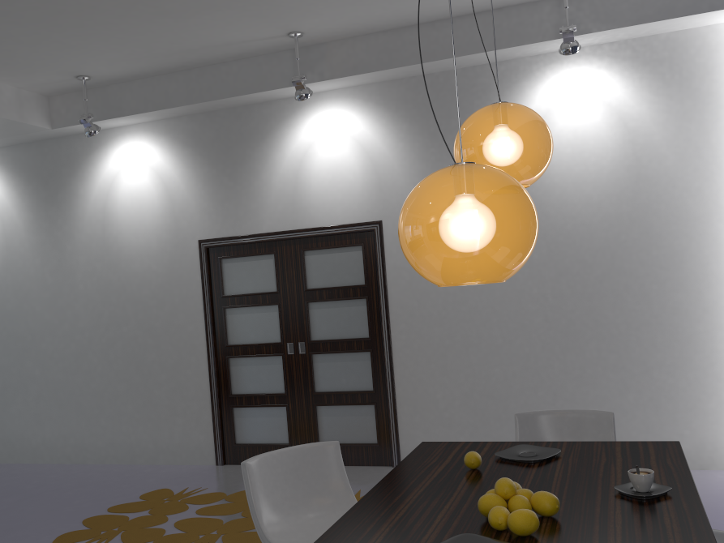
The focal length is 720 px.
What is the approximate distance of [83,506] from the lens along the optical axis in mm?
5532

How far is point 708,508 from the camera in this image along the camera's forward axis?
438 cm

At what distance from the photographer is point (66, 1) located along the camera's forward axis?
4.65 meters

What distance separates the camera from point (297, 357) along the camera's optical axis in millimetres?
6277

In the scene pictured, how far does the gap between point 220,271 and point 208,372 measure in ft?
3.02

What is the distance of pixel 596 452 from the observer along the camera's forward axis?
2930mm

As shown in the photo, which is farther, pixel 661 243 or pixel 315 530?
pixel 661 243

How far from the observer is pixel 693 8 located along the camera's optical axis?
193 inches

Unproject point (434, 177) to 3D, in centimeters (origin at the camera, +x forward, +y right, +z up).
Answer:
(177, 18, 23)

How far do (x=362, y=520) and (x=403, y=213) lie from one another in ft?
3.57

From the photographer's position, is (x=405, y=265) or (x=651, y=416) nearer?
(x=651, y=416)

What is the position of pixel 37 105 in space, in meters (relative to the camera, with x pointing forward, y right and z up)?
(6.59, -2.94, 1.50)

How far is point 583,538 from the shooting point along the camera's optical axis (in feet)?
6.61

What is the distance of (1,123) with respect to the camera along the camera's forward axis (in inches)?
251

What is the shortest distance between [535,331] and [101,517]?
3.52 m

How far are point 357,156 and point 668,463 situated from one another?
3.94 meters

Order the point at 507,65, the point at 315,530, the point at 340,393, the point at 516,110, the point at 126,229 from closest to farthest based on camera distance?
the point at 516,110, the point at 315,530, the point at 507,65, the point at 340,393, the point at 126,229

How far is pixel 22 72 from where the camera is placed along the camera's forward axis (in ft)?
19.6

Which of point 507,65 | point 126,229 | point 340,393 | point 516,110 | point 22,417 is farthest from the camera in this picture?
point 22,417

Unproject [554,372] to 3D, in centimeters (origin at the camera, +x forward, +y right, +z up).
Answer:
(553, 149, -78)

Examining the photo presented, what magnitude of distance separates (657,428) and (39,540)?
4.43 m

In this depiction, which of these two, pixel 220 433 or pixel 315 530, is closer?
pixel 315 530

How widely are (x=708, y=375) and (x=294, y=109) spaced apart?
12.8ft
